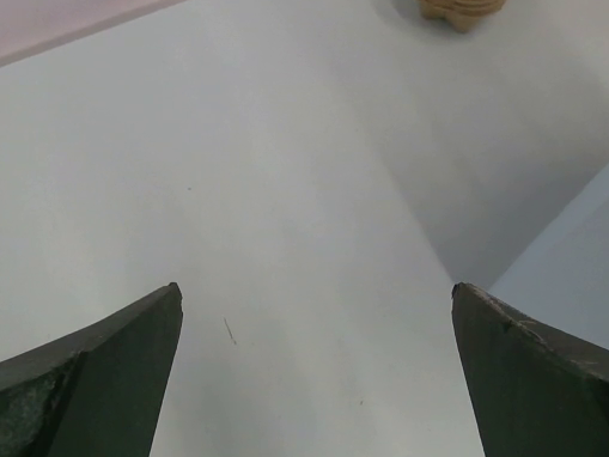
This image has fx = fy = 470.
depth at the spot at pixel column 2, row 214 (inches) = 17.9
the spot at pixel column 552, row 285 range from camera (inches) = 10.0
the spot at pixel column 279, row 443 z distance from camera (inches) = 14.0
